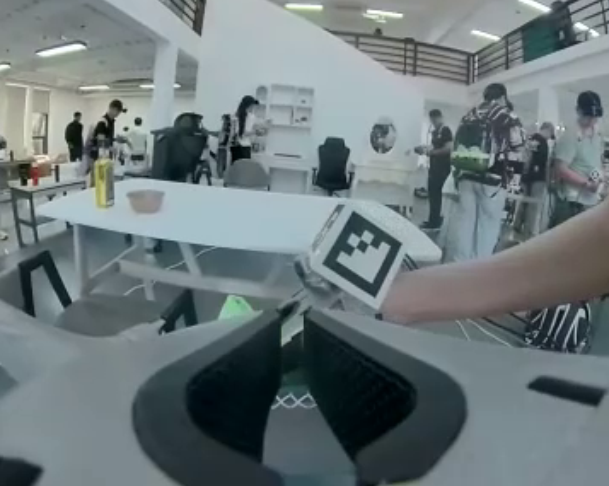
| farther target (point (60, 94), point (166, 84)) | point (60, 94) |
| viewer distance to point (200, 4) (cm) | 283 |
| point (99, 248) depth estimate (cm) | 192 |
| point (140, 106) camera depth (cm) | 411 |
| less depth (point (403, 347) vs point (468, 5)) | point (403, 347) |
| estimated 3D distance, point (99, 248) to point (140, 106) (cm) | 387 |
